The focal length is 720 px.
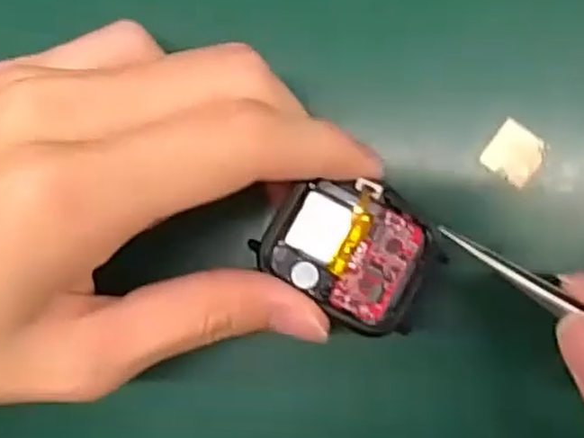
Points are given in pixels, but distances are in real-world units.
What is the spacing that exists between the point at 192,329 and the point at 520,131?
0.368 feet

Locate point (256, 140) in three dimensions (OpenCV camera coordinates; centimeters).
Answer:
(-0.8, -1.8, 16.5)

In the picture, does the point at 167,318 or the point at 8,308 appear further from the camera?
the point at 167,318

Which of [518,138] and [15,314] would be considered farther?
[518,138]

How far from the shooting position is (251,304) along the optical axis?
7.33 inches

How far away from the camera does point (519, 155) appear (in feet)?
0.703

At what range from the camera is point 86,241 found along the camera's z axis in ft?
0.503

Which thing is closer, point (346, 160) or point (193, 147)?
point (193, 147)

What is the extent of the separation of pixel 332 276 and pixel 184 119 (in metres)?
0.063

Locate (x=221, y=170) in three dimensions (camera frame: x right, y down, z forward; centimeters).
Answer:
(-1.6, -1.1, 16.4)

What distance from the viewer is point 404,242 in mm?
198

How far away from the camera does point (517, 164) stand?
0.214m

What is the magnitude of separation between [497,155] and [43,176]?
13.2 cm

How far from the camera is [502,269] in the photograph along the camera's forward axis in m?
0.173

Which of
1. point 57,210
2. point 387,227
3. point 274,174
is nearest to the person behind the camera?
point 57,210

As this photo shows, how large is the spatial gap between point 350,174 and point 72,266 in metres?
0.076

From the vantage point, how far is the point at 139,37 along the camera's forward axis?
0.205 m

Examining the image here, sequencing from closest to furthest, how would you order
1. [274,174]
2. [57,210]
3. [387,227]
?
1. [57,210]
2. [274,174]
3. [387,227]

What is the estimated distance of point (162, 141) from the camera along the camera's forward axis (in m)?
0.161

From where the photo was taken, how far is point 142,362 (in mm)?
183

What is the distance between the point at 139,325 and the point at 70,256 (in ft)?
0.118

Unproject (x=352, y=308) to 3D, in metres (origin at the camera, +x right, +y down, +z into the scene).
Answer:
(0.016, 0.024, 0.194)

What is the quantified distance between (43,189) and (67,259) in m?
0.017
